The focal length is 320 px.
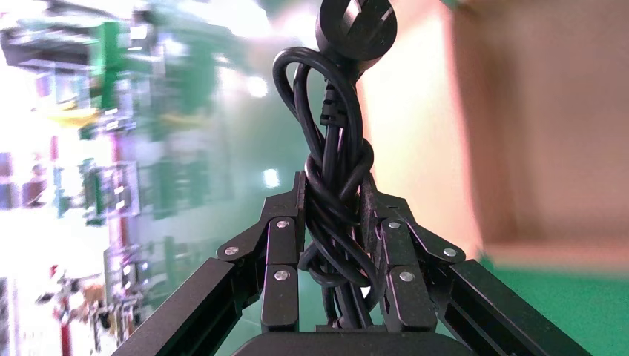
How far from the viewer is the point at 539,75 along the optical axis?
0.934 ft

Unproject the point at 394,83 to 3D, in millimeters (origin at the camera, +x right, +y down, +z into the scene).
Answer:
(94, -117, 383)

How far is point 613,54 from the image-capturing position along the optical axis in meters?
0.247

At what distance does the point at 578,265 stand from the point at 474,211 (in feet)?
0.295

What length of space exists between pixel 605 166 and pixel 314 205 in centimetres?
25.4

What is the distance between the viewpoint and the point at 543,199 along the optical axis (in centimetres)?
28.7

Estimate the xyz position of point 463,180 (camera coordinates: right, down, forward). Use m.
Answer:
(0.141, -0.001, 0.306)

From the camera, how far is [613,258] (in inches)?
9.93

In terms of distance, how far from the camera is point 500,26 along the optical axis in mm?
306

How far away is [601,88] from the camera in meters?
0.252

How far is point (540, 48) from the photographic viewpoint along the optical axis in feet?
0.928

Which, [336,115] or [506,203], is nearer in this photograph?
[336,115]

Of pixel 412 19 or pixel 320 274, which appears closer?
pixel 320 274

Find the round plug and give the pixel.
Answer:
[356,29]

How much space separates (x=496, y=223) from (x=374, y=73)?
23.1cm

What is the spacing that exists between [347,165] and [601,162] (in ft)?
0.775

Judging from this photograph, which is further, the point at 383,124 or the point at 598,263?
the point at 383,124

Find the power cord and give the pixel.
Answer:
[337,185]

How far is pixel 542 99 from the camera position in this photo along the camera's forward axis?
0.930 ft
